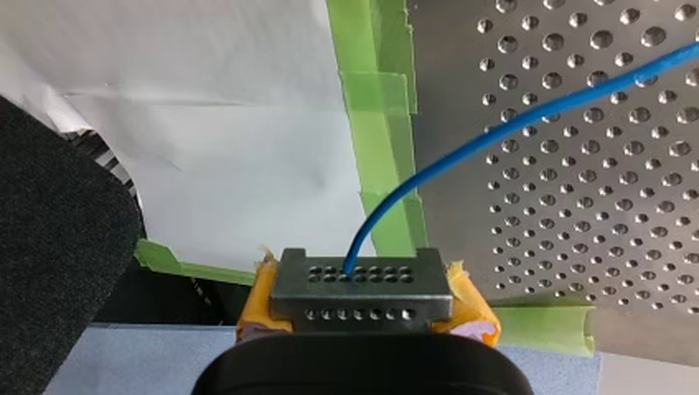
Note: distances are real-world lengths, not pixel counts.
> What is the distance between the point at x=520, y=320 and the point at x=187, y=69, measured point to point?
30.4 cm.
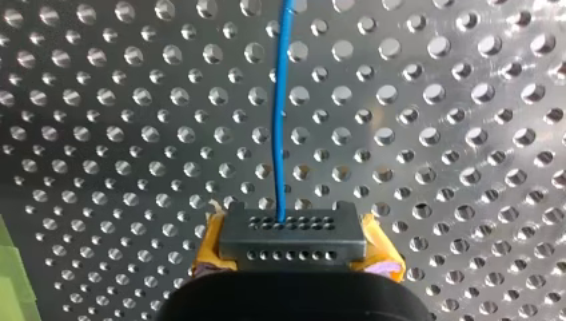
> What is the distance between the point at x=410, y=122 and the point at x=130, y=14, measured point to point?
13.9 cm.
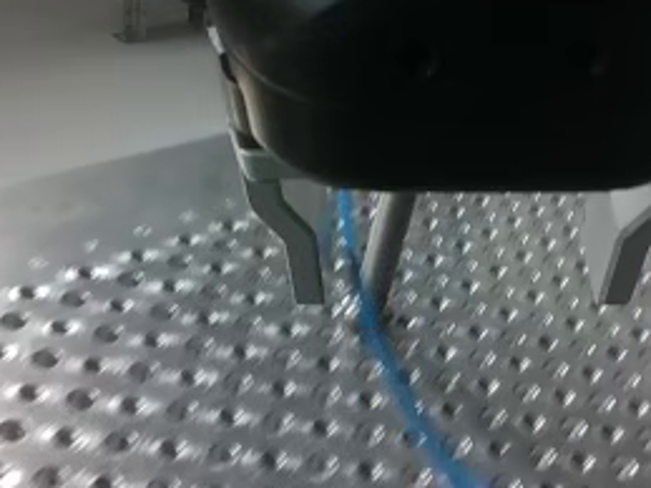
> What is the distance between the point at x=64, y=340 and the upright post at pixel x=388, y=237, measured point to point?
10.7 cm.
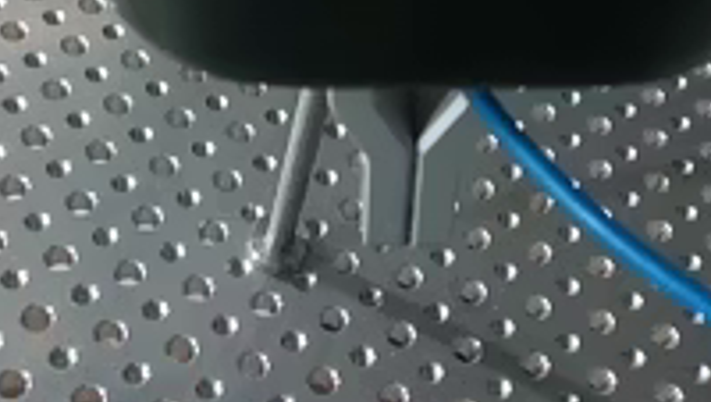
> What is the distance between the point at x=190, y=325 and the post at pixel x=293, y=176, measured point to point?
5.3 cm.
